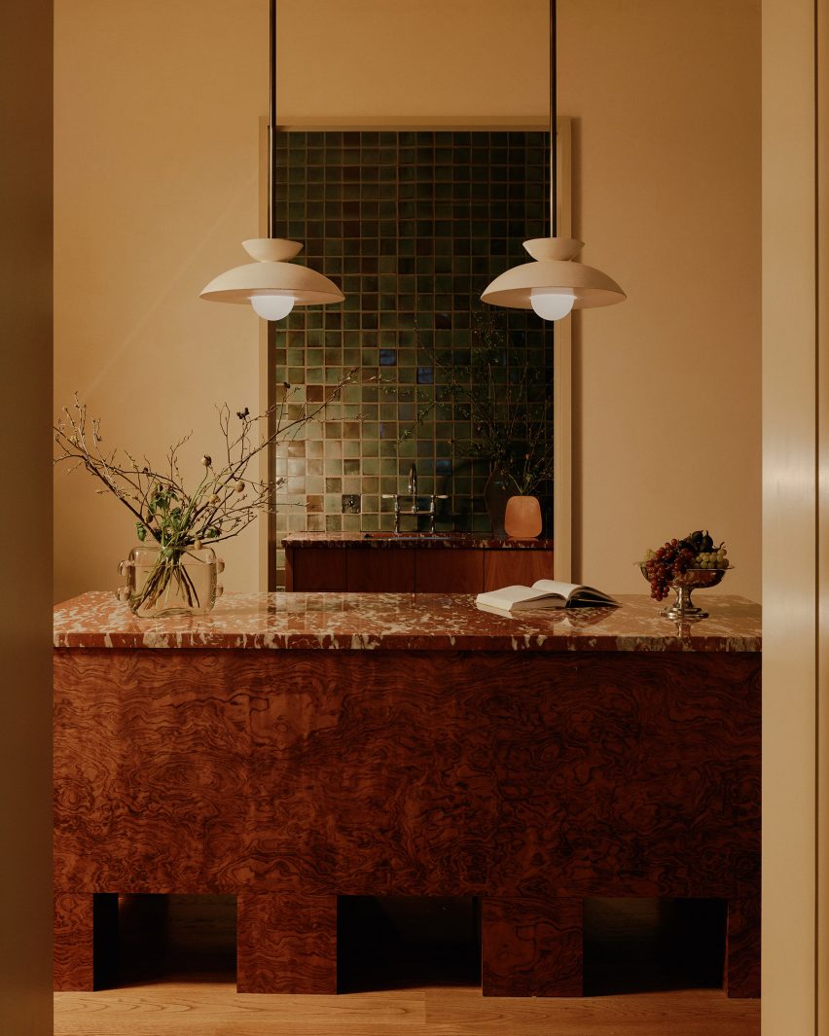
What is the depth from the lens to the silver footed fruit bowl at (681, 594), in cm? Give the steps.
Edge pixels: (639, 564), (727, 571)
Physical size across the line of sight ≈ 23.3 cm
Apparent size = √((727 − 639)² + (571 − 564)²) = 88 px
Focal length ≈ 1000 px
Depth = focal length × physical size ÷ apparent size = 1000 × 23.3 ÷ 88 = 264.8 cm
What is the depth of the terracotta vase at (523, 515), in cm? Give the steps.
Edge pixels: (523, 495), (523, 542)
Physical size across the line of sight ≈ 22.5 cm
Apparent size = 542 − 495 = 47 px
Depth = focal length × physical size ÷ apparent size = 1000 × 22.5 ÷ 47 = 478.7 cm
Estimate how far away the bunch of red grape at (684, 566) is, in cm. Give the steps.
Edge pixels: (646, 579), (725, 548)
Physical size across the line of sight ≈ 22.3 cm
Apparent size = √((725 − 646)² + (579 − 548)²) = 85 px
Depth = focal length × physical size ÷ apparent size = 1000 × 22.3 ÷ 85 = 262.4 cm
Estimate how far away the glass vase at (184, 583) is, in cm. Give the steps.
Edge pixels: (119, 588), (222, 588)
Physical size across the line of sight ≈ 27.4 cm
Apparent size = 222 − 119 = 103 px
Depth = focal length × physical size ÷ apparent size = 1000 × 27.4 ÷ 103 = 266.0 cm
